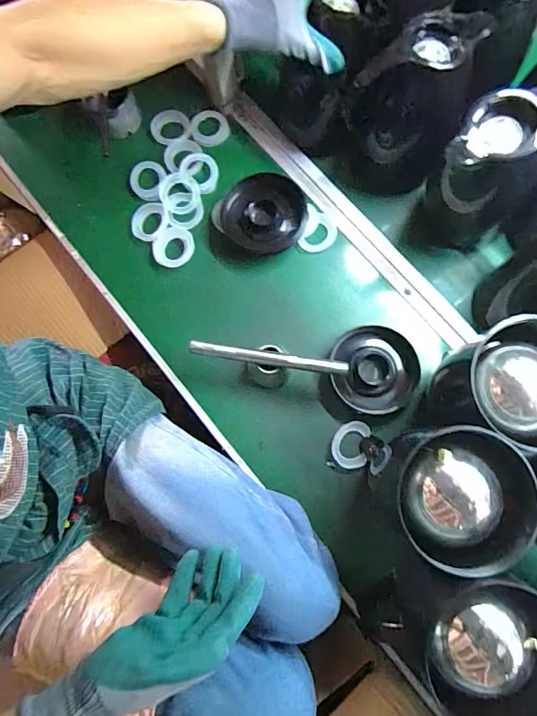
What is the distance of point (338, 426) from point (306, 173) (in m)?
0.38

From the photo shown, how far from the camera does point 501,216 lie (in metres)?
0.58

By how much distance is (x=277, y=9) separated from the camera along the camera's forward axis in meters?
0.45

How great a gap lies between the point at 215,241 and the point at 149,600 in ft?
1.57

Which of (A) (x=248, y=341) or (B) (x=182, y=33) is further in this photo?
(A) (x=248, y=341)

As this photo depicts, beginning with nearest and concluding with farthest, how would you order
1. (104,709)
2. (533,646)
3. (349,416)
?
1. (104,709)
2. (533,646)
3. (349,416)

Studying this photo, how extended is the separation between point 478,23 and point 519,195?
20.4 cm

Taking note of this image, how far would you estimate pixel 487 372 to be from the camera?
0.44 m

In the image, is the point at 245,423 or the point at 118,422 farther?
the point at 245,423

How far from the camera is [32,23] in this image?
0.34 meters

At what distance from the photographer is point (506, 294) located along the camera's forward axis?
1.795 ft

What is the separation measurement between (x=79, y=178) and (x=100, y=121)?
0.09 m

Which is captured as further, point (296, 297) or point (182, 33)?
point (296, 297)

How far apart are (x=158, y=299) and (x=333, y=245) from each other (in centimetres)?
27.4

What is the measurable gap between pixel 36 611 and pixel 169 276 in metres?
0.45

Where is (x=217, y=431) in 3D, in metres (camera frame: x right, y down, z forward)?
(-0.070, 0.102, 0.587)

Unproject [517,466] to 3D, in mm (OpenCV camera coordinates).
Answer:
(257, 112, 437)

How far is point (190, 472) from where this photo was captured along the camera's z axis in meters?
0.48

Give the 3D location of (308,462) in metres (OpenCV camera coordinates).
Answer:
(0.054, 0.141, 0.572)

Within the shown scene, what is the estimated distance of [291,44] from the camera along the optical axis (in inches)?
18.79

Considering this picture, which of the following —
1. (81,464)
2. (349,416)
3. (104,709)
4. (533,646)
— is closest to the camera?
(104,709)

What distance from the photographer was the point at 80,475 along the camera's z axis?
1.551ft

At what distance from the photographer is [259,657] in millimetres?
429
